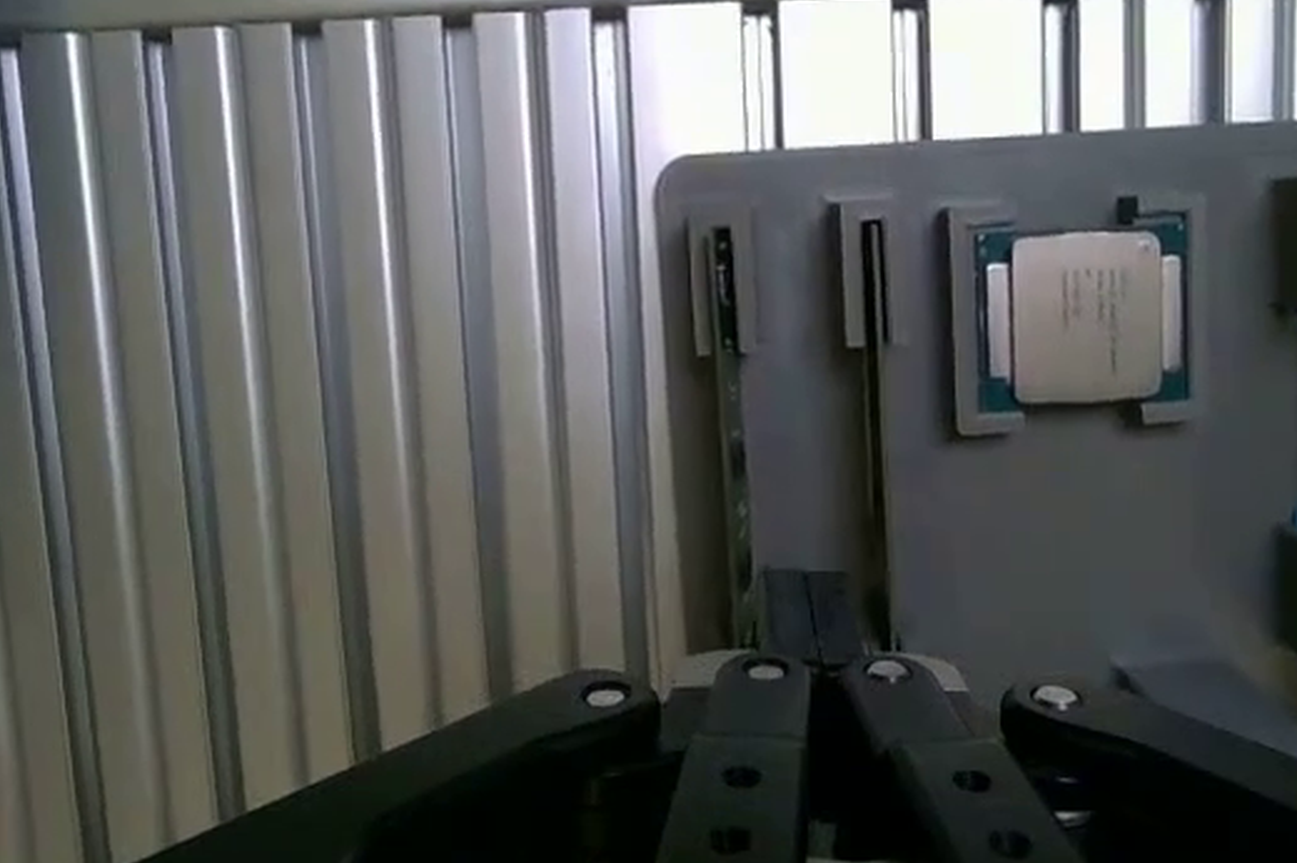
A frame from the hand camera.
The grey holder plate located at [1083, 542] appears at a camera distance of 10.4 inches.
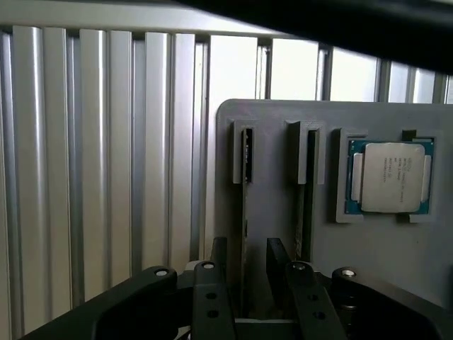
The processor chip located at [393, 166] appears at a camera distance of 6.5 inches.
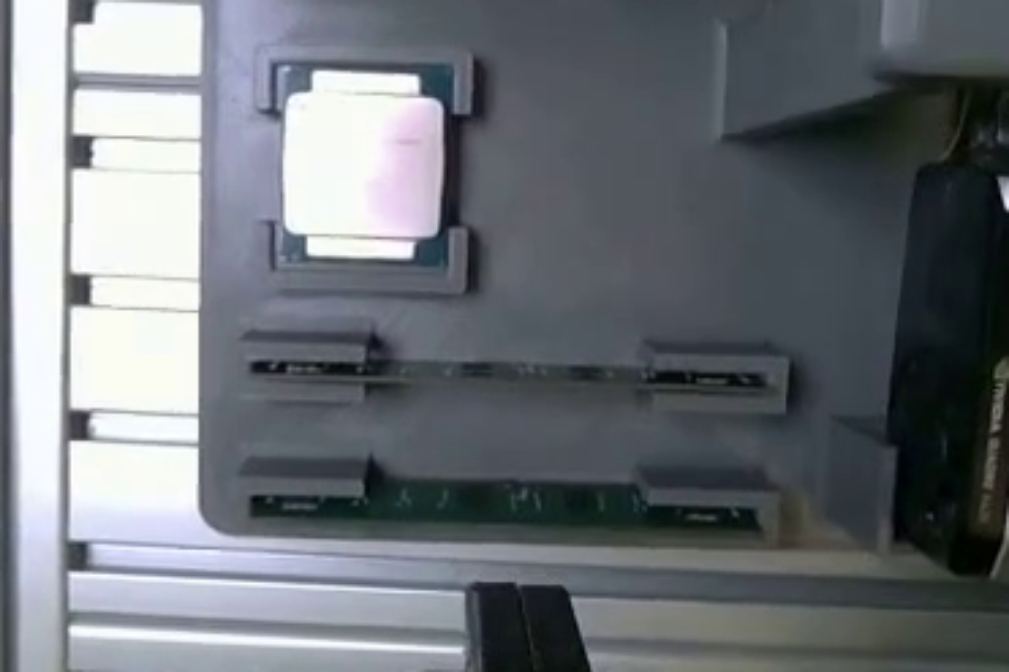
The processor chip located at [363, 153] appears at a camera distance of 11.1 inches.
